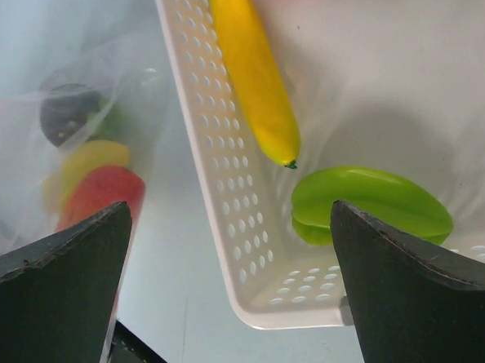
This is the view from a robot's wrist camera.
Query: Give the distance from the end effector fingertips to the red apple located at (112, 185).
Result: 15.4 centimeters.
